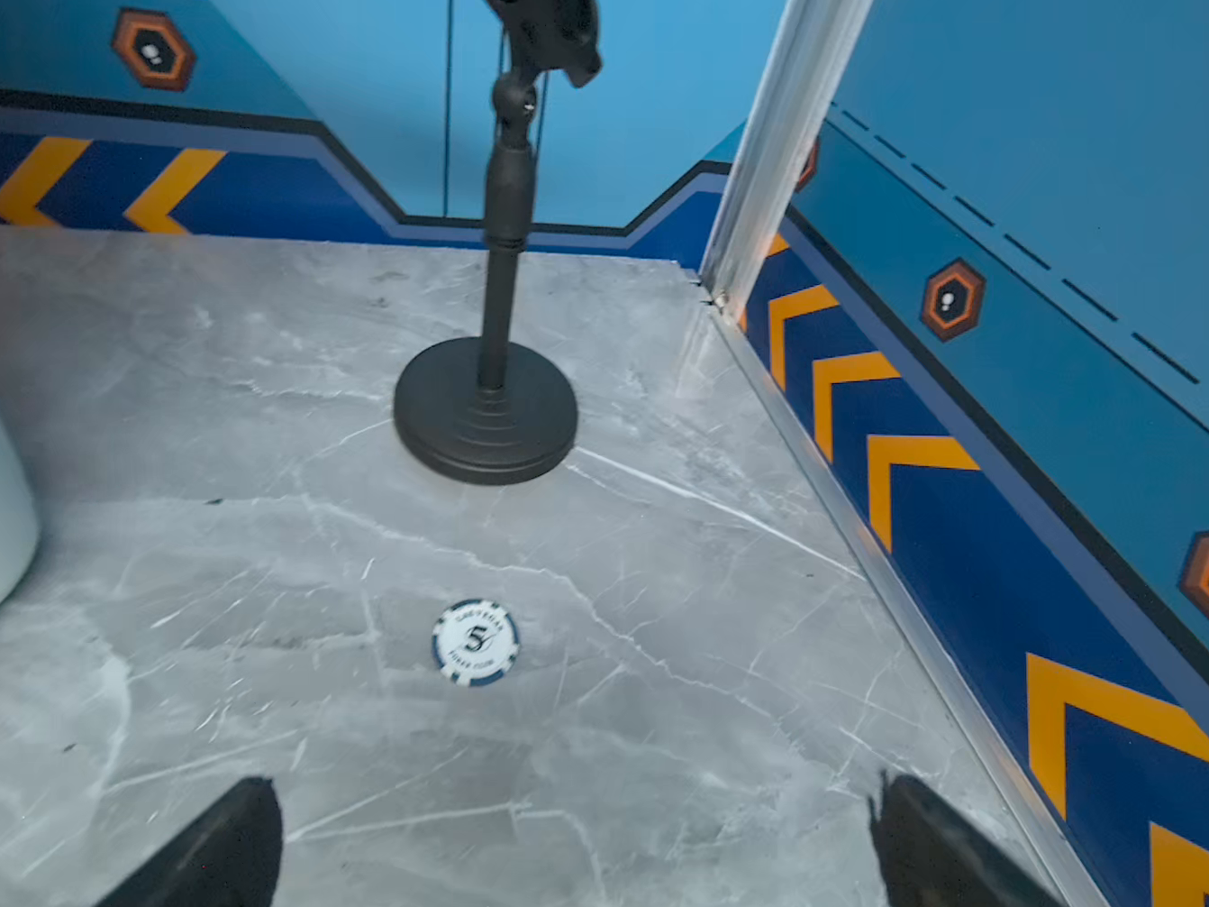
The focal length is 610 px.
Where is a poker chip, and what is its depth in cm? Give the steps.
Location: (473, 641)
Endpoints: (431, 643), (519, 643)
Span in pixels = 519 - 431 = 88 px
Real span ≈ 4.0 cm
Depth = focal length · real span / span in pixels = 610 · 4.0 / 88 = 27.7 cm
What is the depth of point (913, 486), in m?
0.413
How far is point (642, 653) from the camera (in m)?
0.297
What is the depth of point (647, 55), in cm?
46.4
